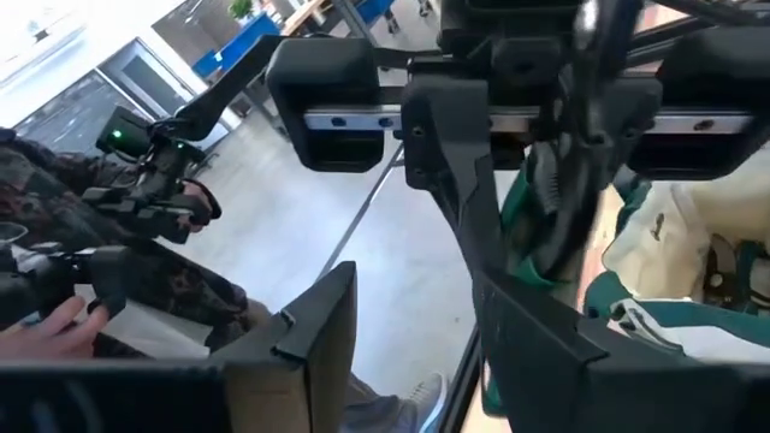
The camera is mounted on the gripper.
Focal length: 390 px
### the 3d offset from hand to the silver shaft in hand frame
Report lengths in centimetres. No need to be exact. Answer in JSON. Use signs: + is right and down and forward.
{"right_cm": -3, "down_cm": -4, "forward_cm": 7}

